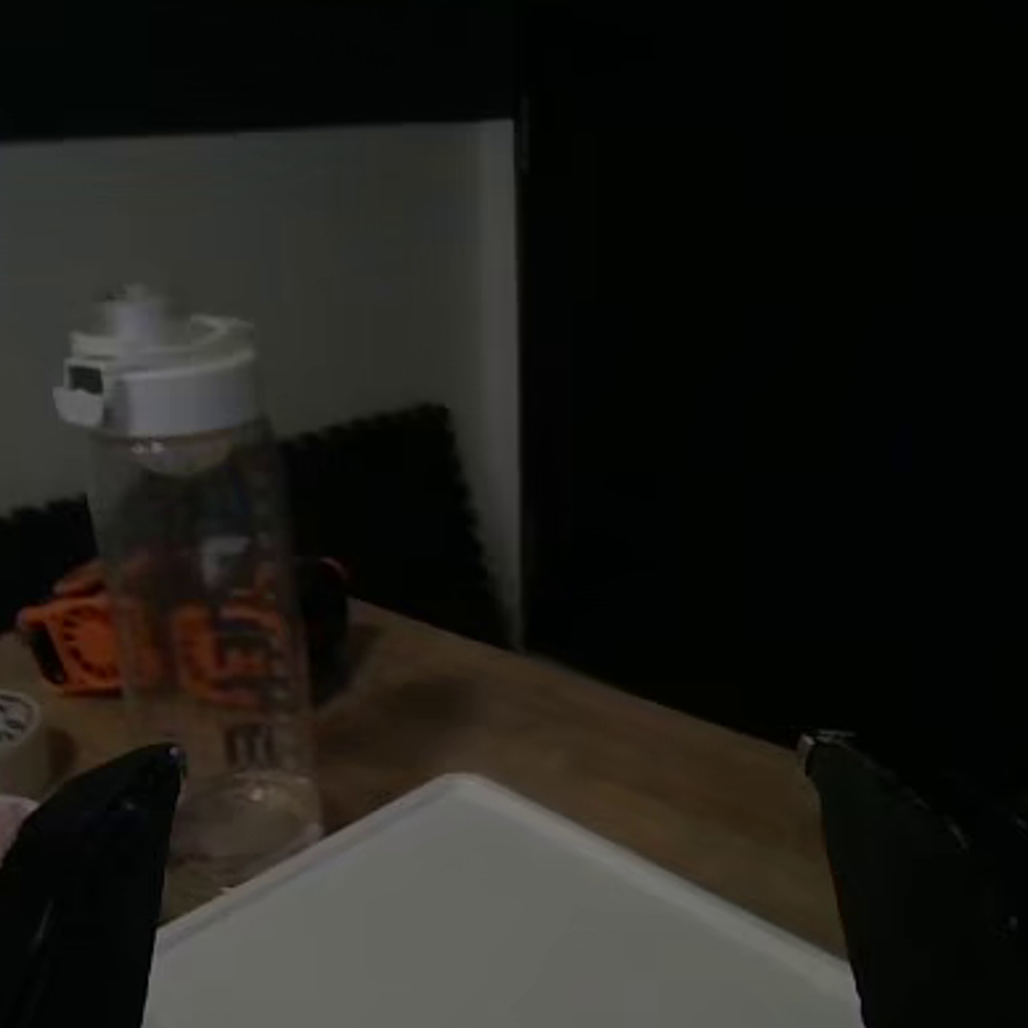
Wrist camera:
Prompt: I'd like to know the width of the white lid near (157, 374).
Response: 6.7 centimetres, roughly.

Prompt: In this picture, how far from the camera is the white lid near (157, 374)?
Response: Its depth is about 38.1 centimetres.

